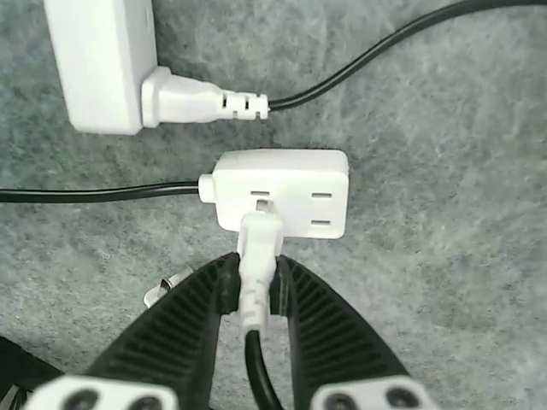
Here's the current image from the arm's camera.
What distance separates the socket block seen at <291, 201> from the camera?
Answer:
138 millimeters.
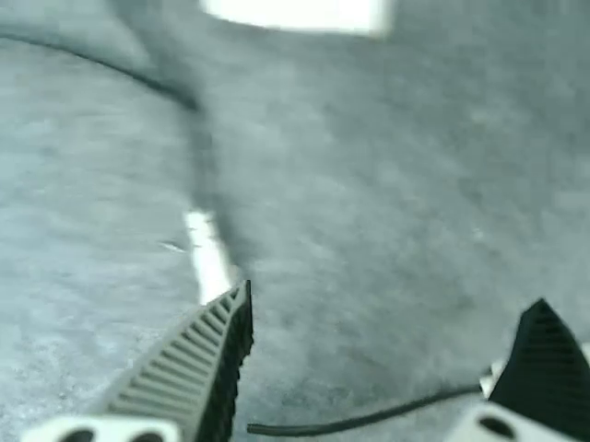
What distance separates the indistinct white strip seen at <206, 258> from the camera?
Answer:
165 millimeters.
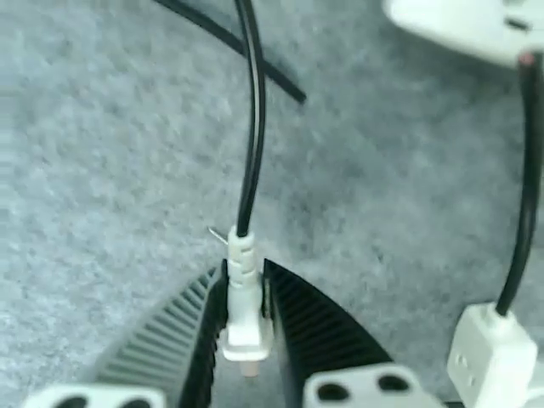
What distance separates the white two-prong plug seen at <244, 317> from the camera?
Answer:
122 millimeters.
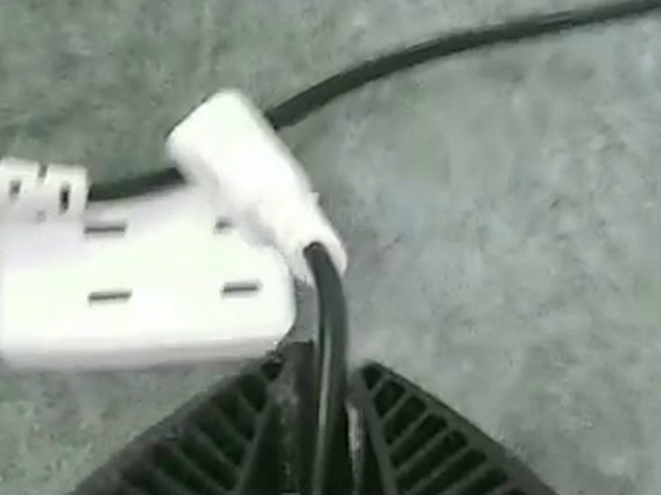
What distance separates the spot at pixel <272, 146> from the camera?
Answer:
163 millimeters.
